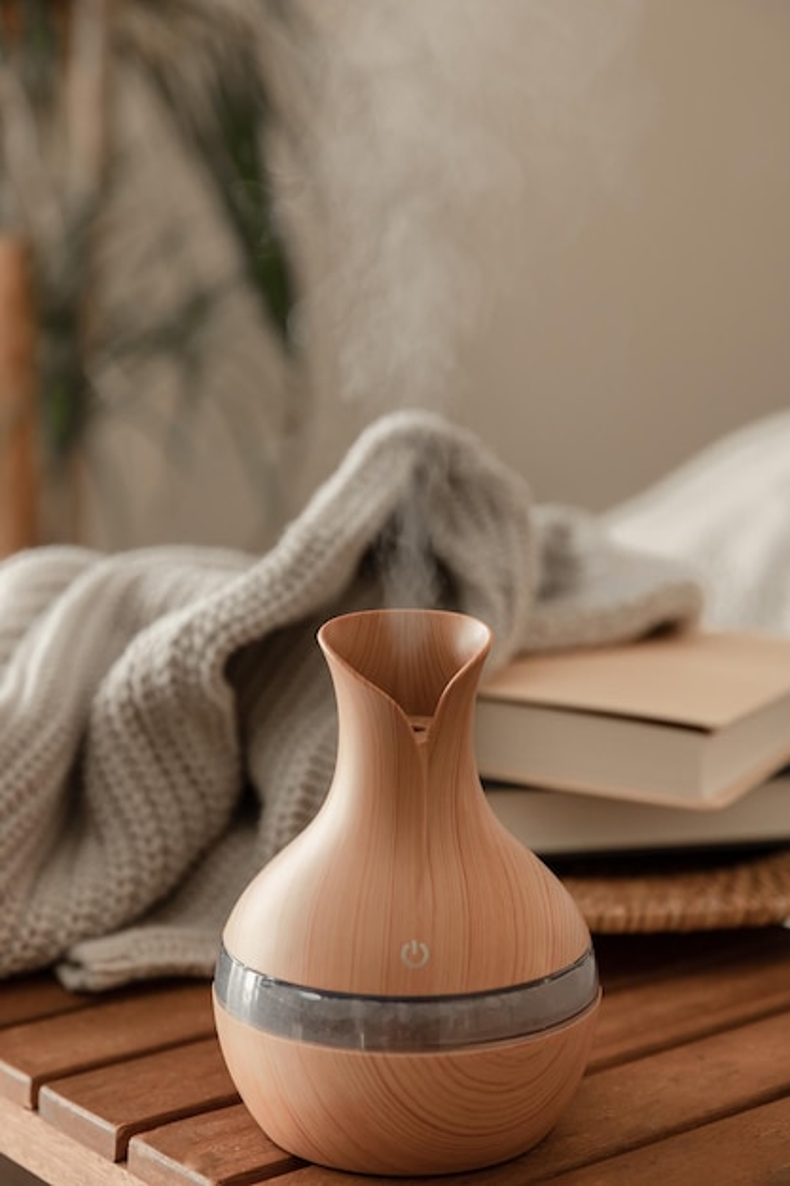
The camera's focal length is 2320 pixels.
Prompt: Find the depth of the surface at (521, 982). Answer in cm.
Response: 60.6 cm

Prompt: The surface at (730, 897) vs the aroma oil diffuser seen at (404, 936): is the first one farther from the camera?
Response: yes

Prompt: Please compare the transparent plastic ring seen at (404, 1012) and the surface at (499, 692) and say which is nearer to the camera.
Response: the transparent plastic ring seen at (404, 1012)

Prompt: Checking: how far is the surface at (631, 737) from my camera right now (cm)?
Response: 79.9 cm

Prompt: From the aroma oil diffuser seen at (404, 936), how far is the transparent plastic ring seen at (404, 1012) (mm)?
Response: 19 mm

